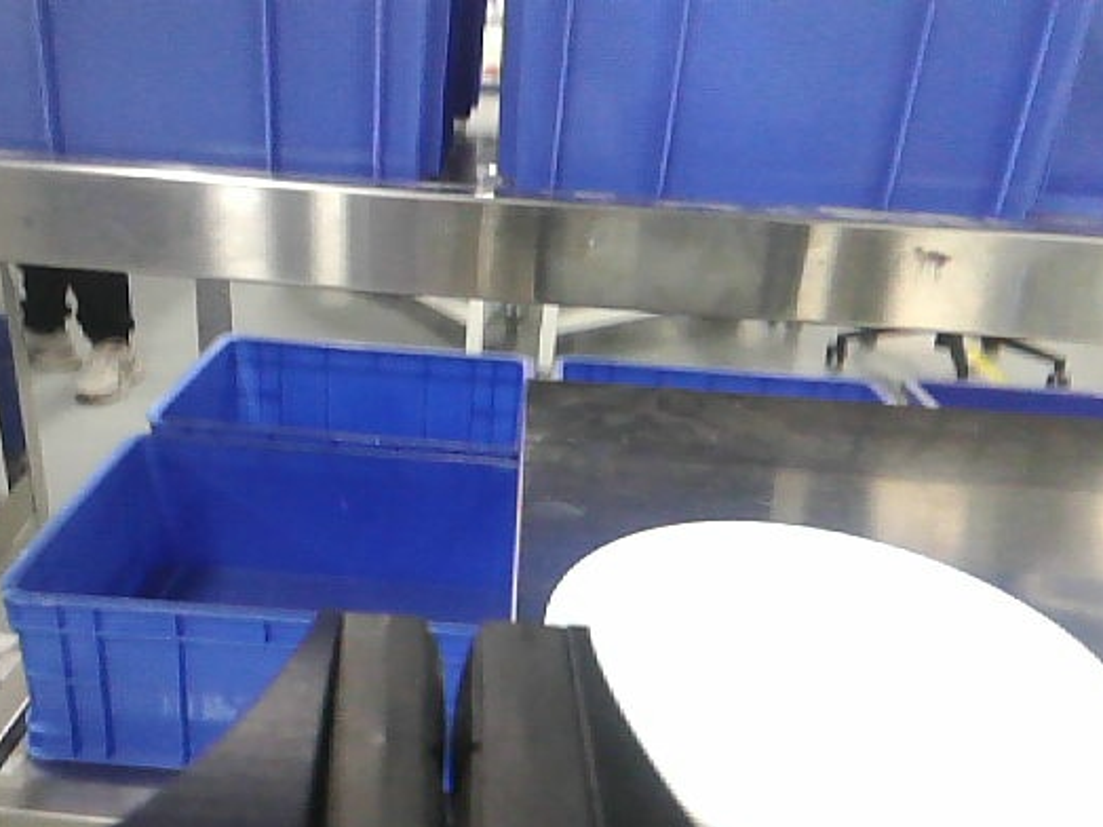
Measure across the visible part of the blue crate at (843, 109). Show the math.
True size ≈ 30.7 cm
Opposite edges: (502, 109), (1063, 109)
Size in the image = 1063 - 502 = 561 px
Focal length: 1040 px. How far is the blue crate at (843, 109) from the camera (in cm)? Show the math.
Distance from the camera = focal length * true size / size in the image = 1040 * 30.7 / 561 = 56.9 cm
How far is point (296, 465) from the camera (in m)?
1.125
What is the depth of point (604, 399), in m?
0.607
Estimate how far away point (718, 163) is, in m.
0.600
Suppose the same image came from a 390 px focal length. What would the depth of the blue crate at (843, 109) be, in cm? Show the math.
Distance from the camera = focal length * true size / size in the image = 390 * 30.7 / 561 = 21.3 cm
